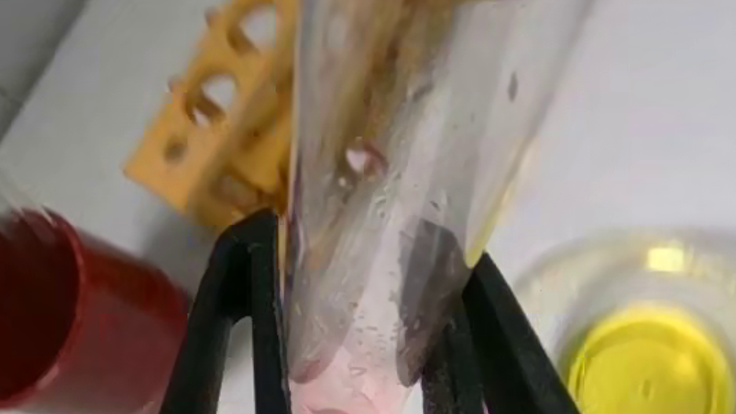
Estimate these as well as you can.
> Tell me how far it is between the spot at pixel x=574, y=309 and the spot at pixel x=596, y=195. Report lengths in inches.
1.8in
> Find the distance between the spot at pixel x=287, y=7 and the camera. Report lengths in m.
0.324m
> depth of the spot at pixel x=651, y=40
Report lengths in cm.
35.9cm
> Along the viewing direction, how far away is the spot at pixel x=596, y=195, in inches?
13.7in
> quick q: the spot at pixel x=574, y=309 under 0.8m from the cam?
yes
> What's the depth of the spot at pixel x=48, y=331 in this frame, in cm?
37.7cm
